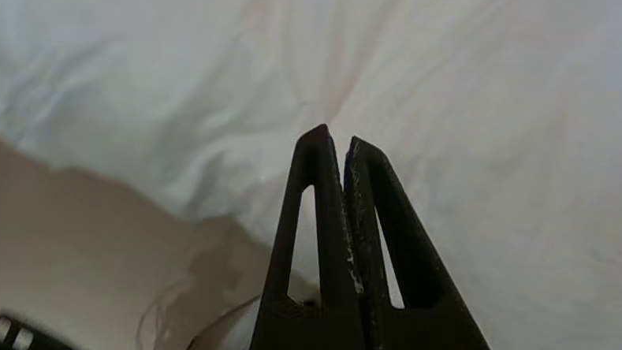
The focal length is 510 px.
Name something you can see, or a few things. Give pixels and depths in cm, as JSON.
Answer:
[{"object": "duvet", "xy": [429, 47], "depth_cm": 40.8}]

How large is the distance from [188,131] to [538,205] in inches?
15.93

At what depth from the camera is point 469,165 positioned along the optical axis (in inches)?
14.05

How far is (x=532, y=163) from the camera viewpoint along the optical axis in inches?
13.09

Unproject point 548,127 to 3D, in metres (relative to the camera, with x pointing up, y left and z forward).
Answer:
(0.031, -0.155, 0.331)

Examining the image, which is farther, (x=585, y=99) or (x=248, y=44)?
(x=248, y=44)

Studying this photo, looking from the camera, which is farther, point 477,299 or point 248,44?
point 248,44

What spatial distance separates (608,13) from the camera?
32.9 cm

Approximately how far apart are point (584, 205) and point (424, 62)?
16.2 cm

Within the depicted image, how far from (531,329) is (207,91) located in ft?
1.27

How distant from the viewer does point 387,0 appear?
0.44m

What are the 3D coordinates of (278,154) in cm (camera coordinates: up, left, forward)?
(2.0, 3.1, 49.6)

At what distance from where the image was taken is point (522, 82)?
0.35m

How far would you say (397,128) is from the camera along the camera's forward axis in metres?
0.41

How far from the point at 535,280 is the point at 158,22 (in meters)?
0.48

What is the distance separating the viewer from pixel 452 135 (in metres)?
0.37

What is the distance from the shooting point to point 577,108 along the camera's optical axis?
0.32m
